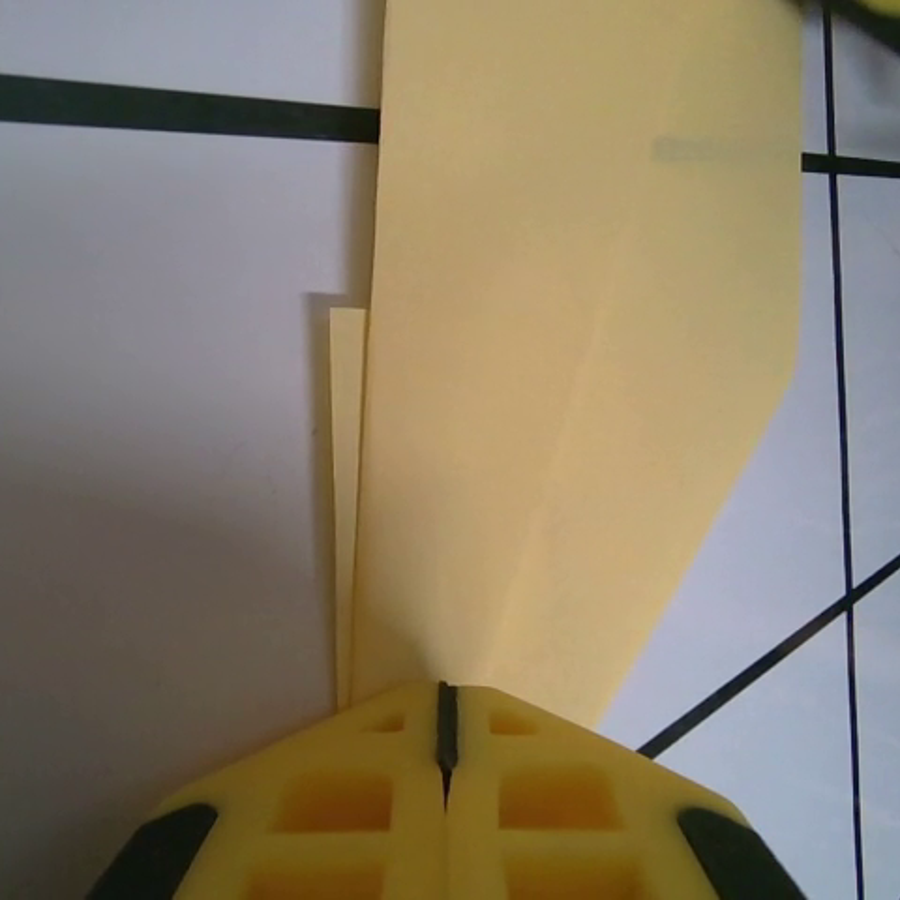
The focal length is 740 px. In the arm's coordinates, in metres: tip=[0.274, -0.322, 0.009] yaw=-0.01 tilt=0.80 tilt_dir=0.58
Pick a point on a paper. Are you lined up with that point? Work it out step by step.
Paper: pixel (570, 338)
Where the gripper would land, going straight down: (428, 715)
Offset right in the picture ≈ 0.027 m
Offset up in the picture ≈ 0.050 m
Picture right, in the arm's axes = (cos(yaw), sin(yaw)) = (cos(-0.01), sin(-0.01)) = (1.000, -0.010)
Picture up, in the arm's axes = (-sin(yaw), cos(yaw)) = (0.010, 1.000)
Move = offset right * picture right + offset up * picture up = 0.027 * (1.000, -0.010) + 0.050 * (0.010, 1.000) = (0.028, 0.050) m
New position = tip + move = (0.274, -0.322) + (0.028, 0.050) = (0.302, -0.272) m
Distance to move = sqrt(0.028^2 + 0.050^2) = 0.057 m
Lined up (within 0.02 m)? 0.057 >= 0.02, so no
